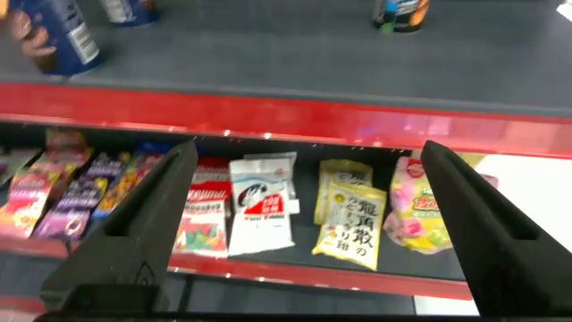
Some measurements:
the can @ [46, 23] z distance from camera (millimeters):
286
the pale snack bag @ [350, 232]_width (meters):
0.118
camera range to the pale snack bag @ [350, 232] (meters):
0.636
